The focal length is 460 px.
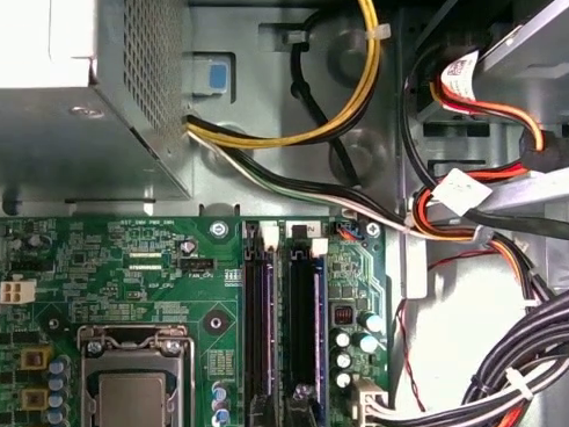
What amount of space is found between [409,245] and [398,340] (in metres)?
0.05

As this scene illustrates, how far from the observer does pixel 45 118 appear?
9.0cm

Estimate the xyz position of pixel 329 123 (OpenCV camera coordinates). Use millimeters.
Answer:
(17, -34, 181)

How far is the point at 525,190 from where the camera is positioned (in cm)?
13.4

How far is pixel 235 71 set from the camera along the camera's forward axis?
234 mm

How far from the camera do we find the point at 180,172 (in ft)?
0.59

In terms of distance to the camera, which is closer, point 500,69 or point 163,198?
point 500,69

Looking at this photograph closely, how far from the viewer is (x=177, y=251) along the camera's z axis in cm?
21.1

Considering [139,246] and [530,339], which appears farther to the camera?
[139,246]

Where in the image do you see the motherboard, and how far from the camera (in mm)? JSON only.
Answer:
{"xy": [22, 299], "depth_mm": 192}

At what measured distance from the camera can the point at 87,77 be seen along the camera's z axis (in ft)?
0.24

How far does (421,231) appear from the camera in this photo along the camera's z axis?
20.4 cm

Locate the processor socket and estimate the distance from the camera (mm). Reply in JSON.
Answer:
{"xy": [132, 405], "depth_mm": 197}

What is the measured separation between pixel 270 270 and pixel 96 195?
8.5cm

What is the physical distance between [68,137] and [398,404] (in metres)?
0.19

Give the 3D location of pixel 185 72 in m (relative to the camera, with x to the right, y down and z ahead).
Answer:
(-0.043, -0.062, 0.202)

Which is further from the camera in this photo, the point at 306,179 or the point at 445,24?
the point at 306,179

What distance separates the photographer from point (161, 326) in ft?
0.67

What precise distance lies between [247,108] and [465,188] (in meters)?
0.12
